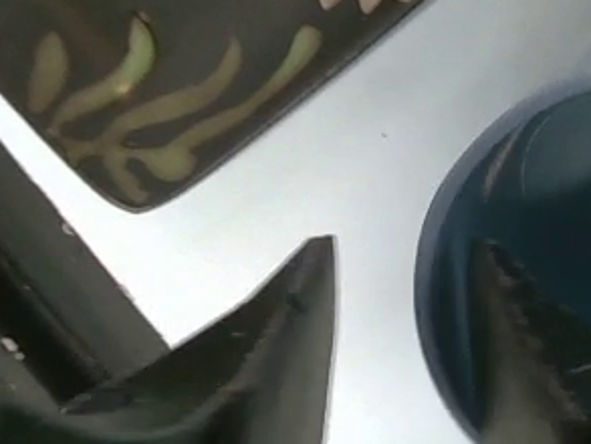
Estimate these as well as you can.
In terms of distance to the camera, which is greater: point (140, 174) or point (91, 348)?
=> point (91, 348)
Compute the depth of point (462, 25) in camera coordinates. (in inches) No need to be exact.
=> 9 inches
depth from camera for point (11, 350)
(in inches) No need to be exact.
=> 11 inches
